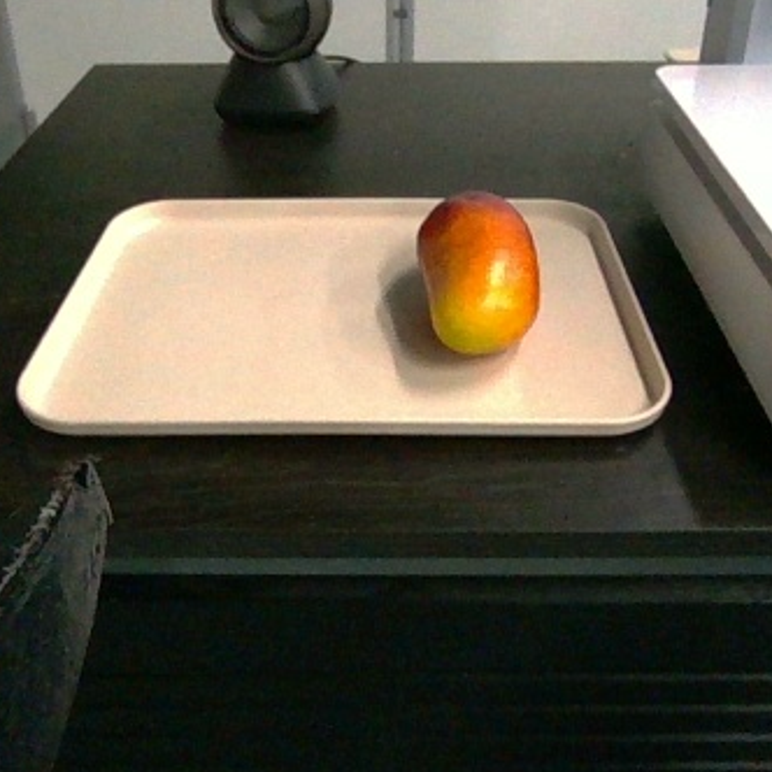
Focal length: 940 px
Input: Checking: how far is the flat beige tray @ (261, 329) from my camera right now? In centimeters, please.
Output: 49.5
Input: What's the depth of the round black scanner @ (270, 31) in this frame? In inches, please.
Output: 28.6
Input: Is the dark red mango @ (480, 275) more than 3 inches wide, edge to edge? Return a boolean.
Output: False
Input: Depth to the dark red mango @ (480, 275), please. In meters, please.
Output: 0.449
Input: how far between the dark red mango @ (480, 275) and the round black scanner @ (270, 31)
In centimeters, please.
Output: 36.4
